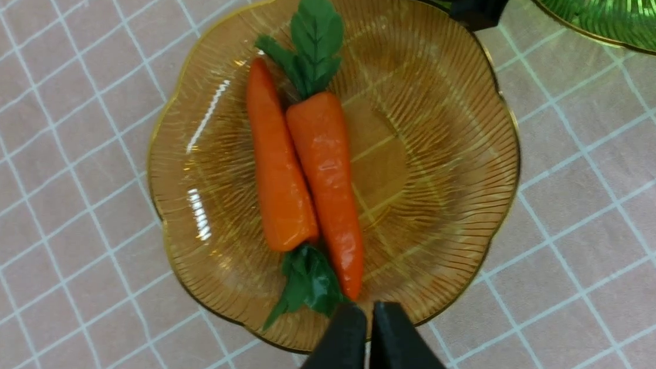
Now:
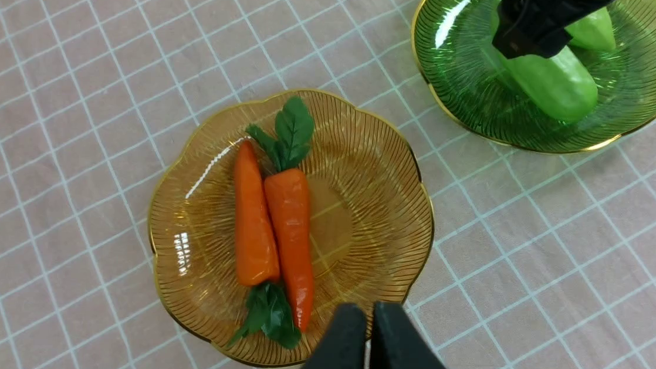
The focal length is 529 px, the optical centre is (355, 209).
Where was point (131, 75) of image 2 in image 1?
out of view
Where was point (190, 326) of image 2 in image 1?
[215, 308]
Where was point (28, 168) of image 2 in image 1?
[10, 110]
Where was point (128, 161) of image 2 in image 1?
[122, 95]
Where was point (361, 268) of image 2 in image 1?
[419, 225]
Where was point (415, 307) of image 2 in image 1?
[491, 274]
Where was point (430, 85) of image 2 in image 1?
out of view
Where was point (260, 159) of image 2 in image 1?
[281, 83]
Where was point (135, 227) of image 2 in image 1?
[139, 179]
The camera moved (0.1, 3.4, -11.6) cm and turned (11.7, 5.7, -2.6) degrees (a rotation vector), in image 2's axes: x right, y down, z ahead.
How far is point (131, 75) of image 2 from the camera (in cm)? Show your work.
Match in image 1: out of view, so can't triangulate
Estimated depth ~ 56.6 cm
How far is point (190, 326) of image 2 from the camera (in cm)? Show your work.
Match in image 1: (215, 308)
Lens distortion: small
With the camera's turn undone = (215, 308) rotated by (-11.7, -5.7, 2.6) degrees = (139, 423)
Disparity in y = 423 - 326 = 97 px
Pixels from centre = 423 - 209 = 214 px
Depth = (focal length * move down - pixels from centre * move ahead) / disparity = (529 * 3.4 - 214 * (-11.6)) / 97 = (1798.6 - (-2482.4)) / 97 = 4281 / 97 = 44.1 cm
